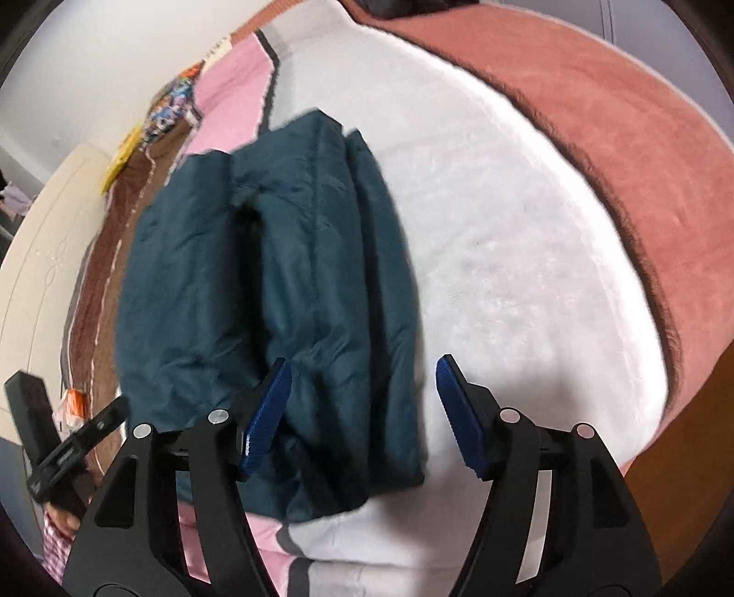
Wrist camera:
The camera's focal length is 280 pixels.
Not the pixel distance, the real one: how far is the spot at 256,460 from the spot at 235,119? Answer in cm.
72.3 centimeters
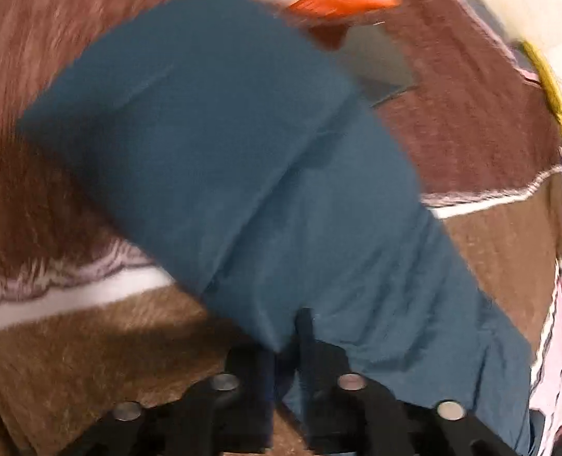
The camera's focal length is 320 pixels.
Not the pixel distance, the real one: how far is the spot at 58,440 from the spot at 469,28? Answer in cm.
58.4 centimeters
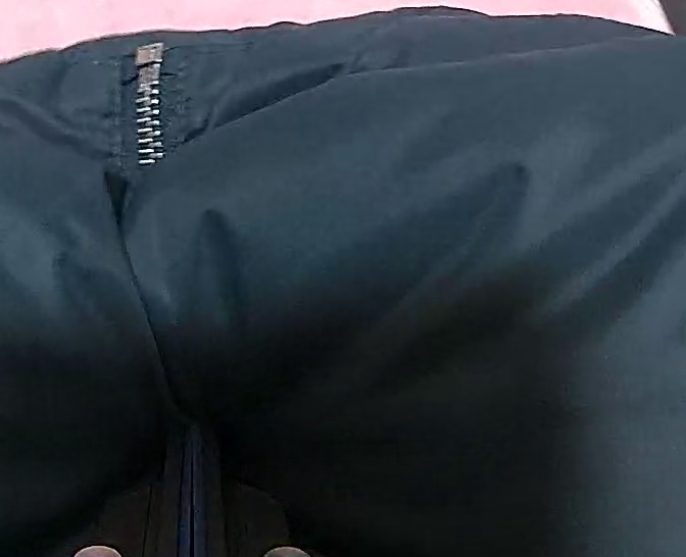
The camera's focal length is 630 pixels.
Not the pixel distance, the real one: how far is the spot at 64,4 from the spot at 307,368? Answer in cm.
14.0 centimeters
